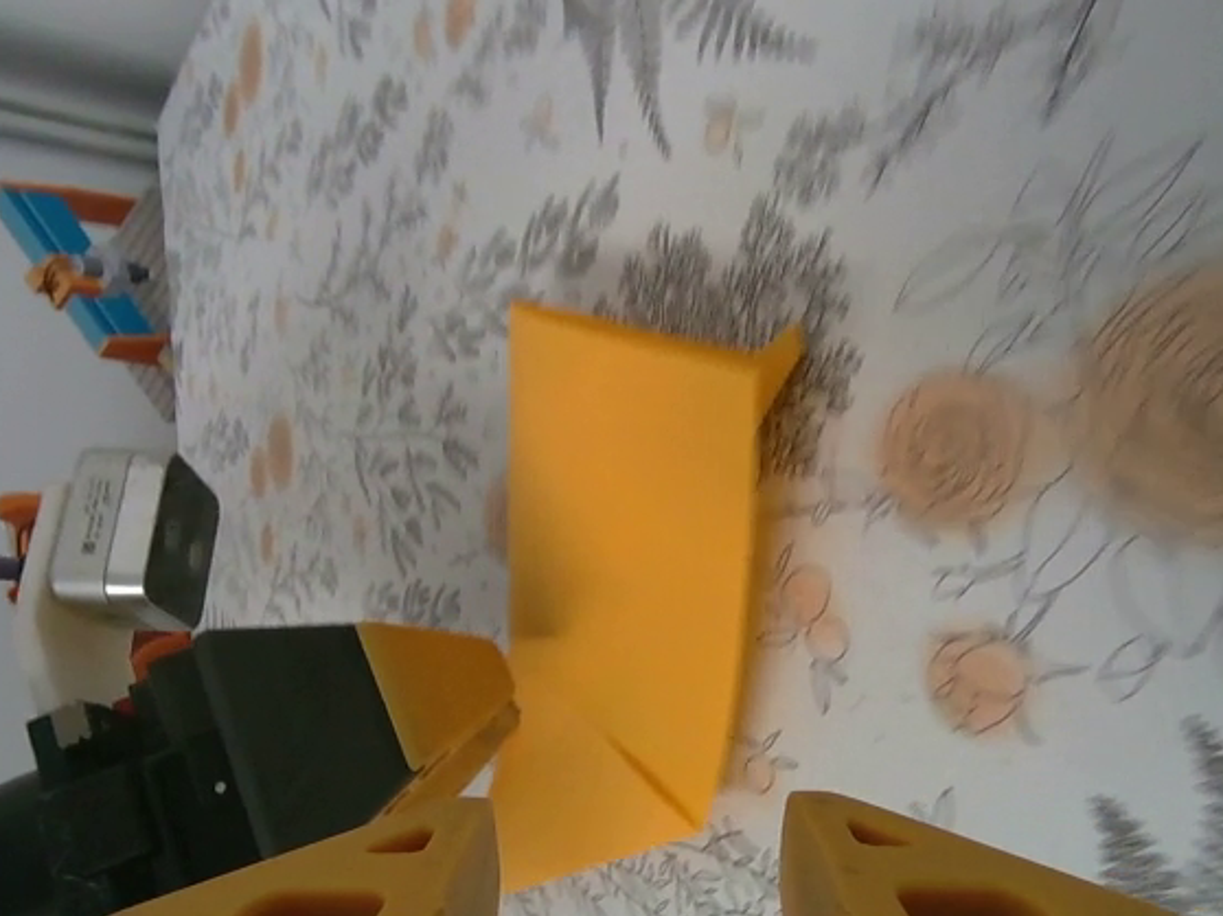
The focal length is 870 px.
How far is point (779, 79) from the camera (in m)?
0.17
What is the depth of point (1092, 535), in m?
0.13
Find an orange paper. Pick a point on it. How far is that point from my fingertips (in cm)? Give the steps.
Where the fingertips would meet: at (641, 839), depth ≈ 9.4 cm
Orange paper: at (636, 459), depth ≈ 20.0 cm
Ahead = object depth − fingertip depth = 20.0 − 9.4 = 10.6 cm
Right of the fingertips ≈ 0.0 cm
Down from the fingertips ≈ -4.9 cm
Straight-line distance = √(ahead² + right² + down²) = √(10.6² + 0.0² + (-4.9)²) = 11.7 cm
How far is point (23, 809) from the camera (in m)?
0.19
